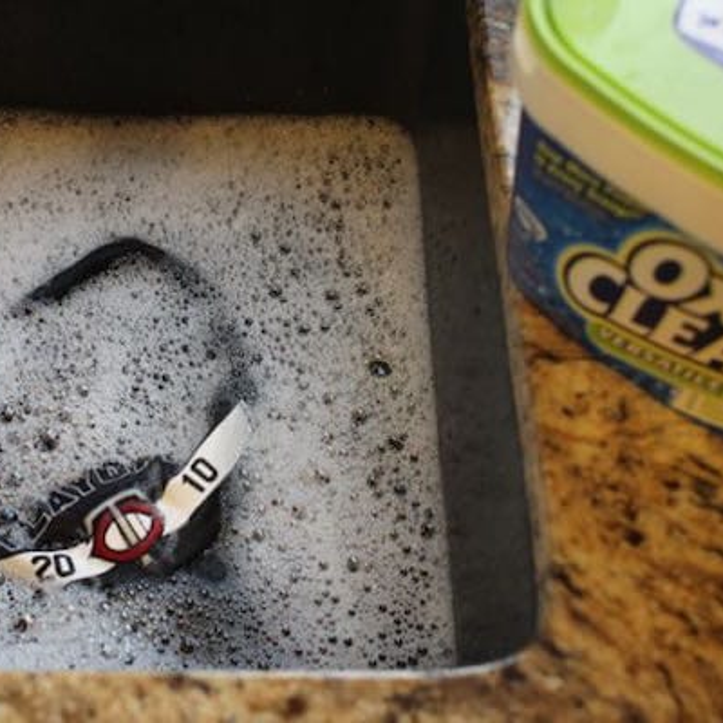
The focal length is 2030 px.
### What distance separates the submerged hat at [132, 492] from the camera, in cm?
106.4 cm.

